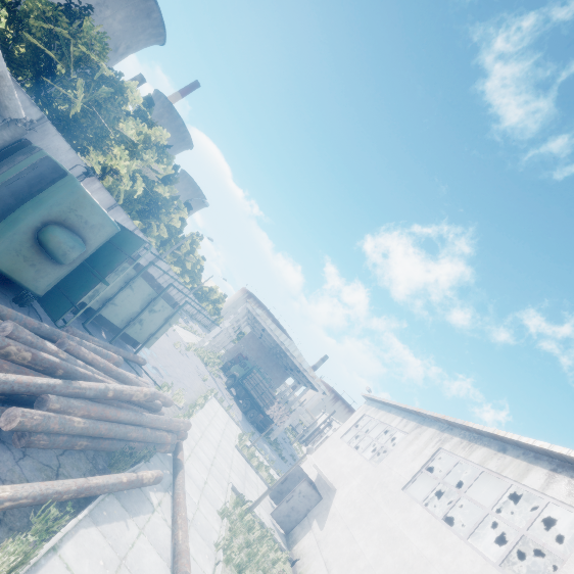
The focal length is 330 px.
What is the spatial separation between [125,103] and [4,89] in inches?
290

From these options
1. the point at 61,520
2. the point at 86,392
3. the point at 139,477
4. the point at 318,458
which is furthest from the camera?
the point at 318,458

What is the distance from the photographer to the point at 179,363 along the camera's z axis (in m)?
22.5

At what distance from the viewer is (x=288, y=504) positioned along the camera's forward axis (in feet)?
47.7

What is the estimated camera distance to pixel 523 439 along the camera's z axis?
9.00m

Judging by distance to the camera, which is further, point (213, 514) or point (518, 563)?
point (518, 563)

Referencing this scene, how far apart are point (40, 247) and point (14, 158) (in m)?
2.41

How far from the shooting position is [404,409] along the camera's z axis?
15.8 meters

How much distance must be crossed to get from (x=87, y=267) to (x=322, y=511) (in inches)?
529

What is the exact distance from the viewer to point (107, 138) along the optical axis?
13.7 metres

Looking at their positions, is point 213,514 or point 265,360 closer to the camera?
point 213,514

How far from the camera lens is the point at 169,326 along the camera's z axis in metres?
14.9

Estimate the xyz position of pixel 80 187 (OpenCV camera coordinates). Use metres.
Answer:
(-5.14, -2.45, 8.08)

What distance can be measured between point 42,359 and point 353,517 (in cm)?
1185

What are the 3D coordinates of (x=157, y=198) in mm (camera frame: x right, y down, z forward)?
(-8653, -5840, 21813)

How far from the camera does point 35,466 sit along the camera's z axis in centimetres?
516

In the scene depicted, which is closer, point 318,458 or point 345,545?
point 345,545

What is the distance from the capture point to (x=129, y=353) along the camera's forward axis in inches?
489

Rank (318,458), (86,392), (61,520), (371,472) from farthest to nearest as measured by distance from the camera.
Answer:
(318,458) > (371,472) > (86,392) > (61,520)

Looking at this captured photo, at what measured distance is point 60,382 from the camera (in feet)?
19.1

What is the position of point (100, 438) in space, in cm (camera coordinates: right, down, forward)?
(-395, 322, 674)

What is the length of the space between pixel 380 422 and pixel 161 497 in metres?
12.6

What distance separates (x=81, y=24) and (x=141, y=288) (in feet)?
34.8
